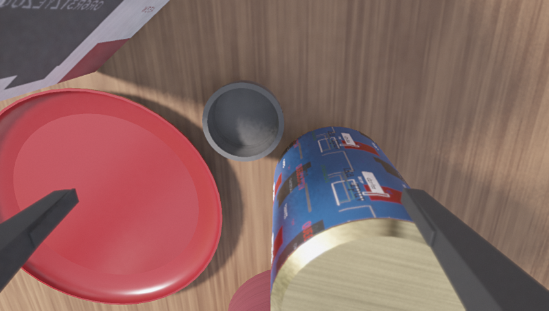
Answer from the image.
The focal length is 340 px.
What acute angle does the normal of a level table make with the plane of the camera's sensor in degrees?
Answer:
68 degrees.
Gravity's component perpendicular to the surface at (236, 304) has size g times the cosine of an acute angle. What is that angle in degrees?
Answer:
90 degrees.
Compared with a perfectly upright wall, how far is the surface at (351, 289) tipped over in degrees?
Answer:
90 degrees.
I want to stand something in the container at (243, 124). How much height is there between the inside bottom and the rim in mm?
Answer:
16 mm.
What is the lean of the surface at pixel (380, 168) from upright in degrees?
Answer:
0 degrees.
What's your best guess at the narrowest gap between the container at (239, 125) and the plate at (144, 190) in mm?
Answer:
12 mm.
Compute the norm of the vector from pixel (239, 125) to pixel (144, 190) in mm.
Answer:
80 mm.
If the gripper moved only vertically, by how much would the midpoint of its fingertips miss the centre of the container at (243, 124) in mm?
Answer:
8 mm.
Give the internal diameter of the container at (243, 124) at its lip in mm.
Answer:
40 mm.
